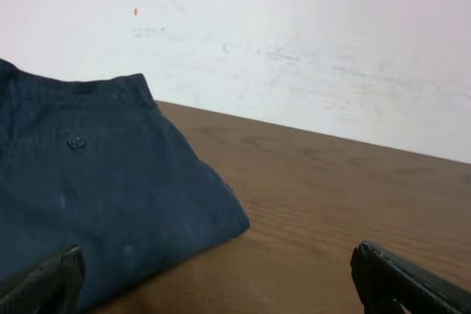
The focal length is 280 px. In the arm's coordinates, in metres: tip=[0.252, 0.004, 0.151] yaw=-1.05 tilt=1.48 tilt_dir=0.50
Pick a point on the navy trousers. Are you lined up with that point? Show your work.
Navy trousers: pixel (69, 201)
Where the gripper would land if it went straight down: below the image
Offset right in the image ≈ -0.101 m
Offset up in the image ≈ 0.106 m
Image right, in the arm's axes = (cos(yaw), sin(yaw)) = (cos(-1.05), sin(-1.05)) = (0.498, -0.867)
Image up, in the arm's axes = (-sin(yaw), cos(yaw)) = (0.867, 0.498)
Move = offset right × image right + offset up × image up = -0.101 × (0.498, -0.867) + 0.106 × (0.867, 0.498) = (0.042, 0.140) m
Target = tip + move = (0.252, 0.004) + (0.042, 0.140) = (0.294, 0.144) m
Distance to move = √(0.042² + 0.140²) = 0.146 m
Lined up (within 0.02 m)? 0.146 ≥ 0.02, so no
